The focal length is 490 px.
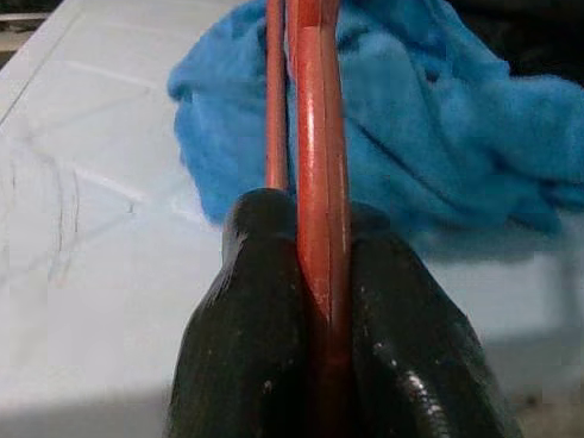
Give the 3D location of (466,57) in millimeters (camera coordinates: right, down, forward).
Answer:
(76, -71, 210)

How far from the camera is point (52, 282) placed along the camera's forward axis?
188 millimetres

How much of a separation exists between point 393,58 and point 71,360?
0.493ft

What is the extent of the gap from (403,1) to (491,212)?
0.100 m

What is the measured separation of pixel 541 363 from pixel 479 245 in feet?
0.164

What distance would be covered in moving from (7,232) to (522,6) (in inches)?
11.98

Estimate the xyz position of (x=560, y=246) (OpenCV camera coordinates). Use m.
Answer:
(0.114, 0.012, 0.209)

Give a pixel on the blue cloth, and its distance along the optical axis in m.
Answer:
(431, 111), 0.170 m

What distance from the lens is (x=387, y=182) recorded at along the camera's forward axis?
0.570ft

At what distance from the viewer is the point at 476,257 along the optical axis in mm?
201

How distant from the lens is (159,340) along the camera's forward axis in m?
0.167

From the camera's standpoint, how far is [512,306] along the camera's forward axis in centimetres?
18.4

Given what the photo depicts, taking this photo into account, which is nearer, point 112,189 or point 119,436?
point 119,436

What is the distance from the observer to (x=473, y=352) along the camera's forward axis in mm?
60

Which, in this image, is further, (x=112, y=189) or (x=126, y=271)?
(x=112, y=189)

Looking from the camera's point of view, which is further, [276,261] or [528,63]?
[528,63]

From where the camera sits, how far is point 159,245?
0.207 meters

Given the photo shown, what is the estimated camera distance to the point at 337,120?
0.076m
